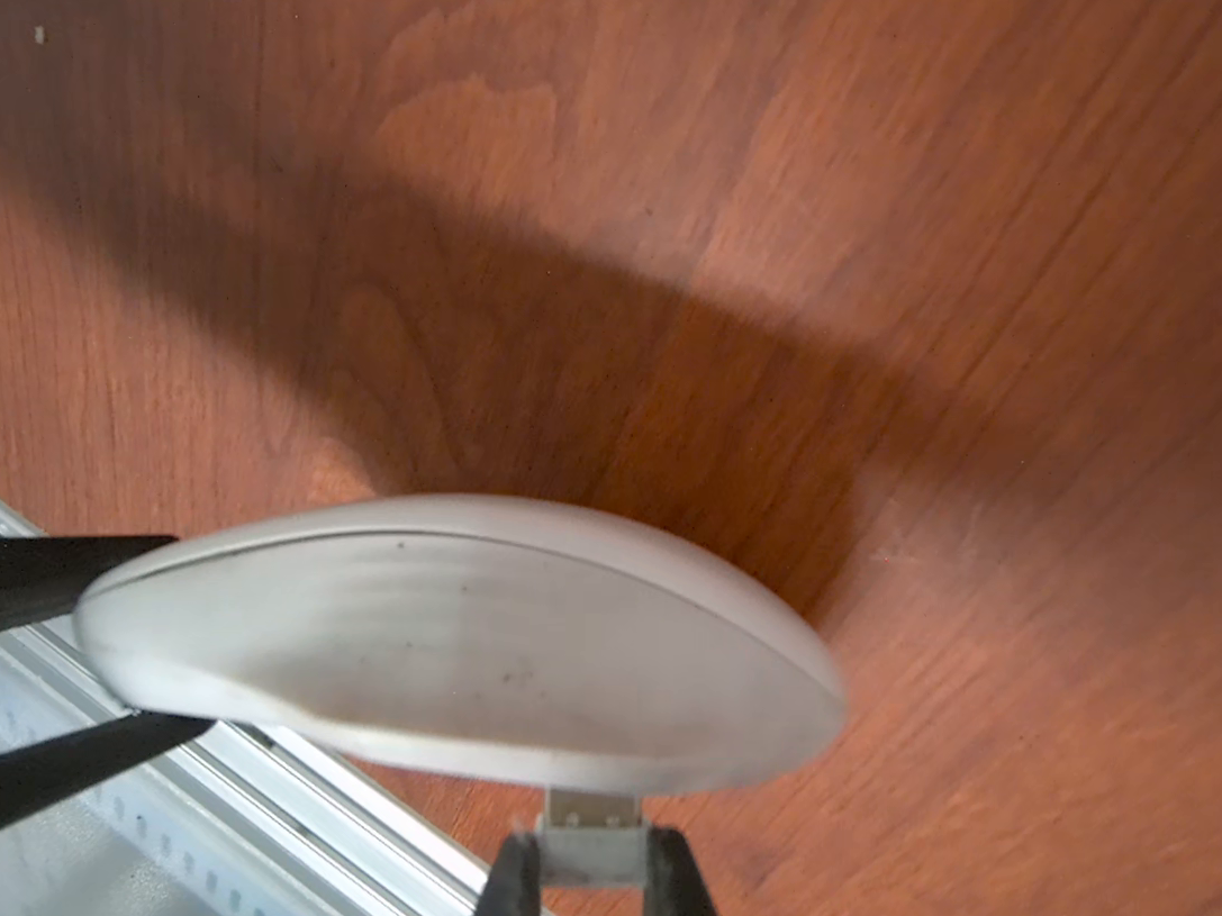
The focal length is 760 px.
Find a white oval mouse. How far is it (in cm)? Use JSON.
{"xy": [521, 641], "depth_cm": 9.0}
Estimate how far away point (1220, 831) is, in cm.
12.0
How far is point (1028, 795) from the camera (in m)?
0.13
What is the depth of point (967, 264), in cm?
10.0
